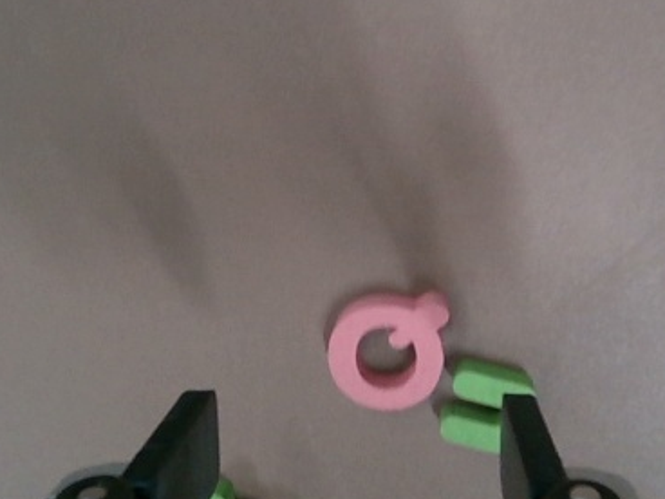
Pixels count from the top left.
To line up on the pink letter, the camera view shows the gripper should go up.
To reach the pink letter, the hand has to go right.
